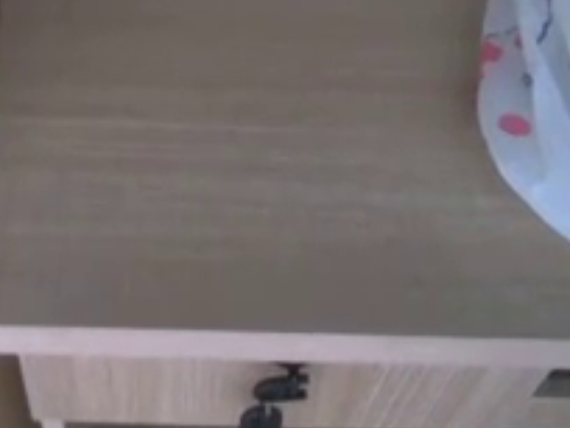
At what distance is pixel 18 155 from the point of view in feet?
1.59

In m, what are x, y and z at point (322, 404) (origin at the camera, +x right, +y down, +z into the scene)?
(0.019, 0.111, 0.541)

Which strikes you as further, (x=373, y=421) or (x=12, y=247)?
(x=373, y=421)

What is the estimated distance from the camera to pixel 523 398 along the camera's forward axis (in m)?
0.56

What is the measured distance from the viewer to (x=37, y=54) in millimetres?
529

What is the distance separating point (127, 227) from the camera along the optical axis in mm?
466

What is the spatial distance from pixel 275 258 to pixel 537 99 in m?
0.15

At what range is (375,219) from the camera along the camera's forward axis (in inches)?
19.44

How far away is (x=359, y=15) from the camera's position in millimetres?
588

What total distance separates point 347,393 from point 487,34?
0.22 meters

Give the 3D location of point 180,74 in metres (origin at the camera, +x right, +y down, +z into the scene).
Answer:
(-0.063, -0.079, 0.535)

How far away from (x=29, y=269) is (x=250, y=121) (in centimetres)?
15.3

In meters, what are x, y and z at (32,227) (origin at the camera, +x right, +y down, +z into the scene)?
(-0.130, 0.008, 0.458)

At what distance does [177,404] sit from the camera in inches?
20.76

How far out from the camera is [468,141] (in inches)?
21.16

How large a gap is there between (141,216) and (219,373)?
0.309ft

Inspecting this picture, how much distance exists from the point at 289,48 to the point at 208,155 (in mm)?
97

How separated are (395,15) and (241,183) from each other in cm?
16.8

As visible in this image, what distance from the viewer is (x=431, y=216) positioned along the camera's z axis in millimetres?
501

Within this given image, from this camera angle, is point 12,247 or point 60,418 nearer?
point 12,247
